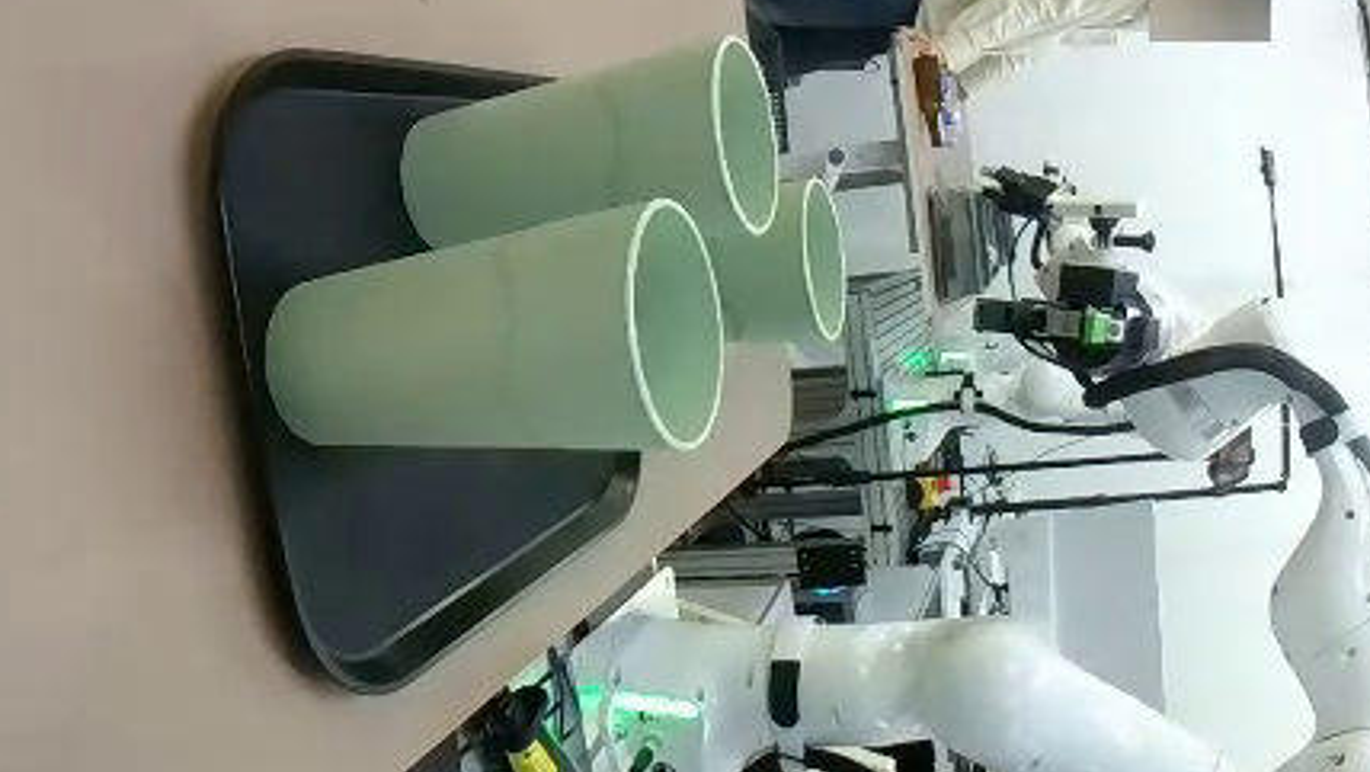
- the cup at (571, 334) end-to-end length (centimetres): 16.6
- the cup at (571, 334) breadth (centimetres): 7.0
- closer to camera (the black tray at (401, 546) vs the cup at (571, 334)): cup
